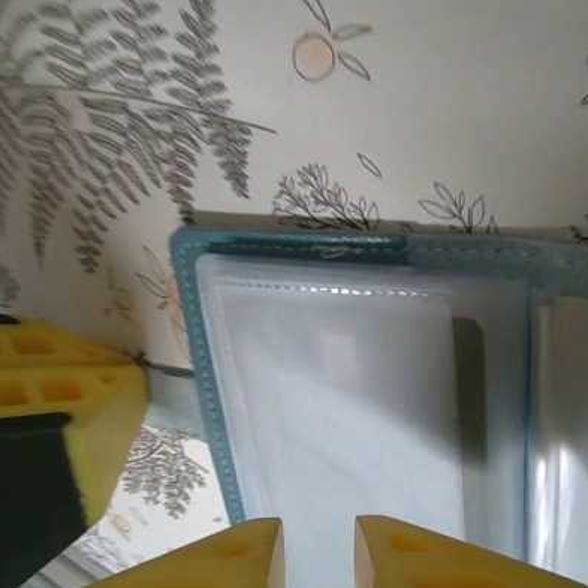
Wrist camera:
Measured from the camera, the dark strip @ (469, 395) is 11.0 cm away.
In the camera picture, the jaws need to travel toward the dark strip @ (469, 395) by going up.
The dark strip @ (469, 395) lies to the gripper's right.
